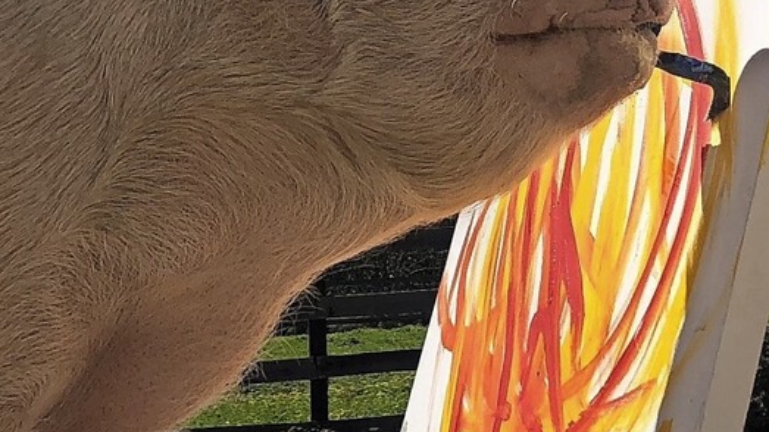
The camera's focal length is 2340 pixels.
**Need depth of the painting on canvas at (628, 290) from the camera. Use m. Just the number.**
2.467

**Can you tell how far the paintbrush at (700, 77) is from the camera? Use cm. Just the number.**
234.9

